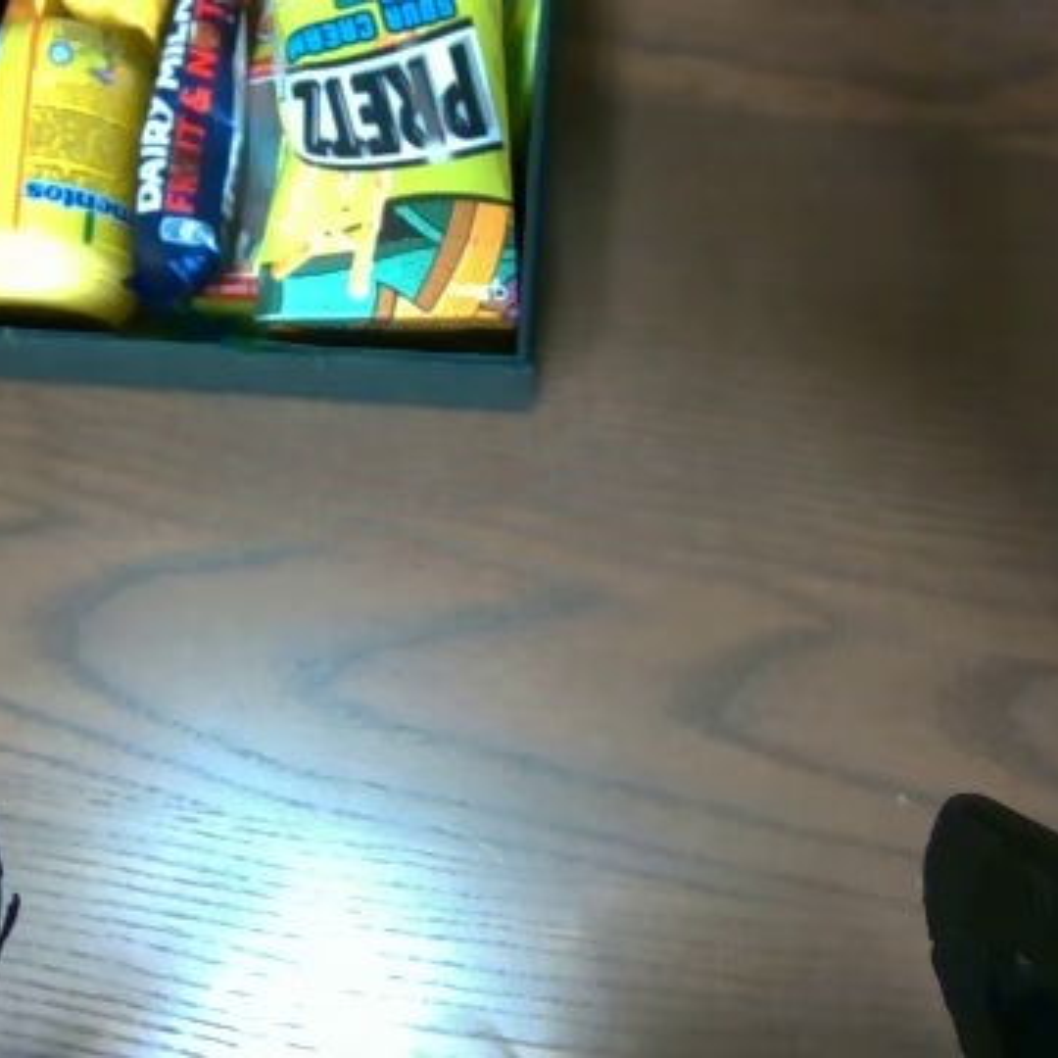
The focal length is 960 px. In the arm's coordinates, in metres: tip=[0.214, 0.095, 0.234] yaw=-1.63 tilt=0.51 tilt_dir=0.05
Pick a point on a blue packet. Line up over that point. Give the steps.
Blue packet: pixel (192, 121)
Going straight down, the gripper lands at: (494, 679)
Offset right in the picture ≈ -0.096 m
Offset up in the picture ≈ 0.181 m
Picture right, in the arm's axes = (cos(yaw), sin(yaw)) = (cos(-1.63), sin(-1.63)) = (-0.059, -0.998)
Picture up, in the arm's axes = (-sin(yaw), cos(yaw)) = (0.998, -0.059)
Move = offset right × picture right + offset up × picture up = -0.096 × (-0.059, -0.998) + 0.181 × (0.998, -0.059) = (0.186, 0.085) m
New position = tip + move = (0.214, 0.095) + (0.186, 0.085) = (0.400, 0.180) m
Length of the move = √(0.186² + 0.085²) = 0.205 m
Lined up before moving (within 0.02 m)? 0.205 ≥ 0.02, so no
